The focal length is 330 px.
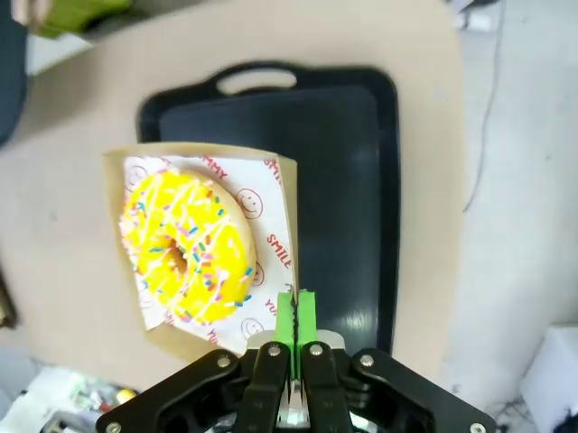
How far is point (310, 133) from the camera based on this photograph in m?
0.336

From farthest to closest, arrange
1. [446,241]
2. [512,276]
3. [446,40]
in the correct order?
[512,276], [446,241], [446,40]

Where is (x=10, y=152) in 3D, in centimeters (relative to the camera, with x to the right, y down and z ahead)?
(-47.8, -12.3, 40.3)

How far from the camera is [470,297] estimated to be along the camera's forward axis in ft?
4.348

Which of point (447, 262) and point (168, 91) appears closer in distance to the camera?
point (168, 91)

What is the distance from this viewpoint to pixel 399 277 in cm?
37.8

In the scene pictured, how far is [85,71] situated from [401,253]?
18.54 inches

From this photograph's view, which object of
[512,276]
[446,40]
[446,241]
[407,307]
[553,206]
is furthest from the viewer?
[512,276]

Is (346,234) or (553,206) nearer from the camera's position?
(346,234)

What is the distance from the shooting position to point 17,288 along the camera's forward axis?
506 millimetres

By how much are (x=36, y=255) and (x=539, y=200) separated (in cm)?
170.1

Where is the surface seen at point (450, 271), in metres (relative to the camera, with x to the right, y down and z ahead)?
(0.197, 0.059, 0.367)

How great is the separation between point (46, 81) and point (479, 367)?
2.026m

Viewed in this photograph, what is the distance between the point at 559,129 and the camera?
3.380 ft

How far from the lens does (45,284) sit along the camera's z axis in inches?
18.99

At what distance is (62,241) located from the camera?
1.443 ft

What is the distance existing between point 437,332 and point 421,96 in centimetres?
30.2

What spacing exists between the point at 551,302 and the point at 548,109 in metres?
0.963

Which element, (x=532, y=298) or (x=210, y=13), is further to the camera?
(x=532, y=298)

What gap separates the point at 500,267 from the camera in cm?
126.0

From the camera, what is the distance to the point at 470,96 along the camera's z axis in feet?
3.513

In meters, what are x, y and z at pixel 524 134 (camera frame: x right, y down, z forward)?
(0.966, -0.367, 1.072)

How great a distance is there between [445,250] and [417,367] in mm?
187
